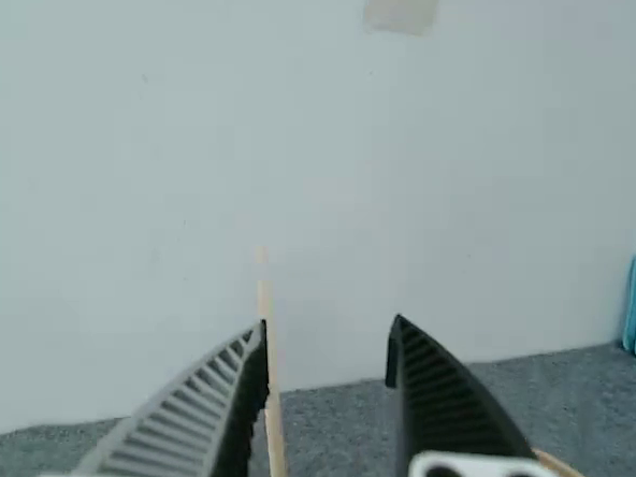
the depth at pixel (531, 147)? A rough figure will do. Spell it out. forty-four centimetres
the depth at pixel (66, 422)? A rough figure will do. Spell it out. forty-three centimetres
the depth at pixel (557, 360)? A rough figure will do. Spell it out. fifty-five centimetres
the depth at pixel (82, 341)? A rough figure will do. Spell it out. forty centimetres
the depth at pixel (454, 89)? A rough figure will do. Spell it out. forty centimetres
